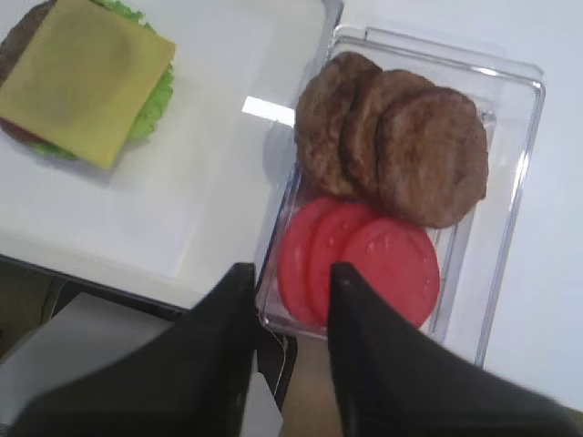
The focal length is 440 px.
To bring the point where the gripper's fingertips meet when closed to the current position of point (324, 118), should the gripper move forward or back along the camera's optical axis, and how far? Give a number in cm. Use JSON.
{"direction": "forward", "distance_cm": 13.7}

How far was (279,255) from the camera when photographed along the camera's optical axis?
0.867ft

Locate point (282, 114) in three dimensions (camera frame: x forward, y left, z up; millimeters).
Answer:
(320, 8, 65)

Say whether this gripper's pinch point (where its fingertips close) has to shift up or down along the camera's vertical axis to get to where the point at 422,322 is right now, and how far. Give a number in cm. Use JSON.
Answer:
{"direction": "down", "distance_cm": 5.2}

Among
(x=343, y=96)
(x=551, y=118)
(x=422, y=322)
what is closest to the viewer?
(x=343, y=96)

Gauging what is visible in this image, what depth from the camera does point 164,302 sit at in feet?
0.969

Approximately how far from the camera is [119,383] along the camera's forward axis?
0.200 feet

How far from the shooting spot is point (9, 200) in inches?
12.47

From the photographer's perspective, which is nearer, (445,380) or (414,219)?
(445,380)

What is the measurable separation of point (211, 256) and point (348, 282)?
22.1 cm

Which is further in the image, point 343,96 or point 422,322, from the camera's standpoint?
point 422,322

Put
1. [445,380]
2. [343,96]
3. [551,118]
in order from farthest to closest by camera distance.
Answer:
[551,118]
[343,96]
[445,380]

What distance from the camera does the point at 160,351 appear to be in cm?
7.3

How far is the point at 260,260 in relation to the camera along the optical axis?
1.017 ft

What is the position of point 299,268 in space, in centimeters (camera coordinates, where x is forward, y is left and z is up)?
(26.4, -0.3, -3.8)

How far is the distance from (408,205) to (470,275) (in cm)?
8.5

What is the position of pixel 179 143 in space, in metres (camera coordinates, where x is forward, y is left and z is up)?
(0.319, 0.082, 0.044)

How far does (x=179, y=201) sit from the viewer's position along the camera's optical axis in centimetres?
31.6

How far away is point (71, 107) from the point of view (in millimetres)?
274

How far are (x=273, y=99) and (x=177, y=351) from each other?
0.879ft

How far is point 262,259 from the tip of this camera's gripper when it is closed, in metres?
0.189

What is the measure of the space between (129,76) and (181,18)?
7.6cm

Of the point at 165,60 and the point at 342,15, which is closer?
the point at 165,60

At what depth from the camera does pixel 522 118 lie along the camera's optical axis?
0.306 m

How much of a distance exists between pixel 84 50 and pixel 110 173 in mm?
83

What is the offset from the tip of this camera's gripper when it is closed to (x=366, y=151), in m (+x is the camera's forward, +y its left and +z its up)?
(0.141, -0.043, 0.057)

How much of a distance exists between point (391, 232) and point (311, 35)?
0.507 ft
